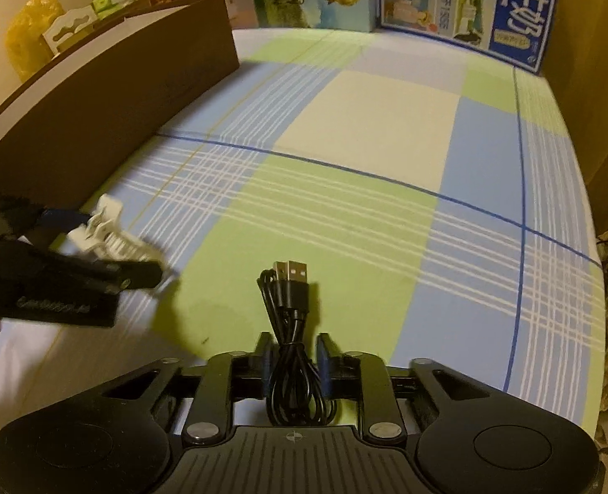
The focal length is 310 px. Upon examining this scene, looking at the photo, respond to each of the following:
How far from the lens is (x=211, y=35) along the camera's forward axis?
0.300 meters

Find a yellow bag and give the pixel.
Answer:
[31, 39]

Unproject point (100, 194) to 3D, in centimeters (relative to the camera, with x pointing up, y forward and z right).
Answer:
(5.6, 26.3, -20.4)

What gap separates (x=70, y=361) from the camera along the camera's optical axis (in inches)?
6.67

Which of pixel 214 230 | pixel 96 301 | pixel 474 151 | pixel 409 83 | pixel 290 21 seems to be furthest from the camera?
pixel 290 21

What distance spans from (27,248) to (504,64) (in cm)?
58.3

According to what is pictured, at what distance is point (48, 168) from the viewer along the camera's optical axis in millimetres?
205

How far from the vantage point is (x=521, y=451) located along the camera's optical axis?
0.133ft

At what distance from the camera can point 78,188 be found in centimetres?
24.5

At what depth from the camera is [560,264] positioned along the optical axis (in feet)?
0.584

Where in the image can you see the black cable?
[292,343]

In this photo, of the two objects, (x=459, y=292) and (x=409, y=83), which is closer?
(x=459, y=292)

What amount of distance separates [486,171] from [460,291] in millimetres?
122

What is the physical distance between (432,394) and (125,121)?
0.336 metres

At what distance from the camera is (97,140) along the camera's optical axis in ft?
0.803

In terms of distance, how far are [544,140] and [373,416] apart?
0.350m

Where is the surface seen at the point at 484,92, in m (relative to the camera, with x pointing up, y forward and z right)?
(0.192, 0.301, 0.221)

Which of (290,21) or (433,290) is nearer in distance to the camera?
(433,290)

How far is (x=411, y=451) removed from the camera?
0.050m
